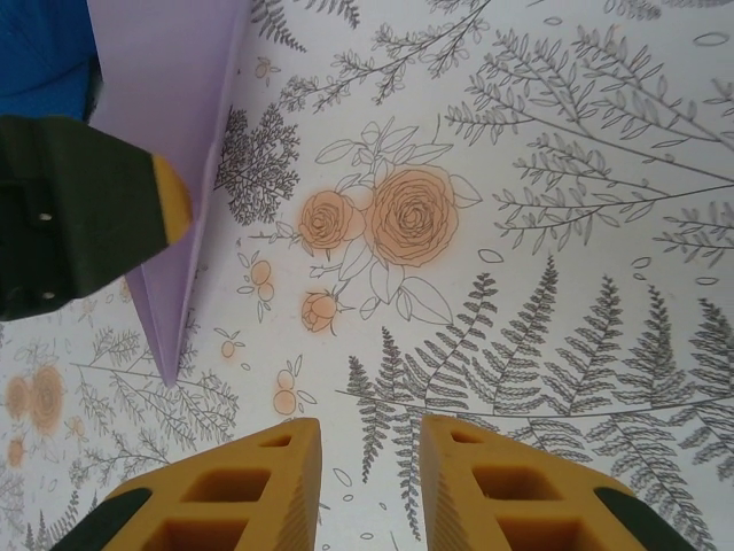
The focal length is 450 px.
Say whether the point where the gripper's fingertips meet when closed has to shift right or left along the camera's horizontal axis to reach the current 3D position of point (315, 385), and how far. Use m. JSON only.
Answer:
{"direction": "left", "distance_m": 0.023}

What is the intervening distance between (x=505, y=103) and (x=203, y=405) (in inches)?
7.73

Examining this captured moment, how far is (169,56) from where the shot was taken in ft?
0.810

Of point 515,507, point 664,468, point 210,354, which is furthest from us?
point 210,354

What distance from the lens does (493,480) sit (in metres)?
0.073

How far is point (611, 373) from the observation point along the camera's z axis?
0.455 feet

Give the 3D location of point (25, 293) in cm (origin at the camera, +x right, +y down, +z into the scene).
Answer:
(-11.1, 0.6, 14.5)

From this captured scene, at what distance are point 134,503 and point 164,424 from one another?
0.670ft

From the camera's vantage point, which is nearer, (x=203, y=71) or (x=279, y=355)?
(x=279, y=355)

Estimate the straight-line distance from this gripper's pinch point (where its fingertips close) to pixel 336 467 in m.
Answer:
0.104

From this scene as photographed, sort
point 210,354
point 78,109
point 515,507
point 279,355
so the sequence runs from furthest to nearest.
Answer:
1. point 78,109
2. point 210,354
3. point 279,355
4. point 515,507

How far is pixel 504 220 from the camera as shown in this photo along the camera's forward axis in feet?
0.522

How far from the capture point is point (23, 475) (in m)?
0.316

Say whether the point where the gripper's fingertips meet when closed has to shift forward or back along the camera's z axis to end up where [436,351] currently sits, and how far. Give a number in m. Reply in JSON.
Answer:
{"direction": "forward", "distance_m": 0.075}

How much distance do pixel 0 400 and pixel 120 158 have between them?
0.972 feet

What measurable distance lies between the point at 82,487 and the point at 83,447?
0.95 inches

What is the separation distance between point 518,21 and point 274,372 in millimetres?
173

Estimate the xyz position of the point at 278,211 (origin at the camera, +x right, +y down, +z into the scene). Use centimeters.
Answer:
(-4.2, -3.0, 21.3)

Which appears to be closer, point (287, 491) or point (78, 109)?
point (287, 491)

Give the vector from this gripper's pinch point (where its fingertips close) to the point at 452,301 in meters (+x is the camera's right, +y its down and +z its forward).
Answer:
(0.030, -0.024, 0.073)

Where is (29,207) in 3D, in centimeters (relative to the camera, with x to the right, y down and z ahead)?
(-11.0, -2.2, 14.5)

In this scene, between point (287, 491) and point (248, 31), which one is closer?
point (287, 491)

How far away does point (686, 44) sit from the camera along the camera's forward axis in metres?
0.136

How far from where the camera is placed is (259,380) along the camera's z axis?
211 mm

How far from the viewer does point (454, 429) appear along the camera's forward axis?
8.4 cm

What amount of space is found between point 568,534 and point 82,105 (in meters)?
0.356

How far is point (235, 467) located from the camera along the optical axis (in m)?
0.072
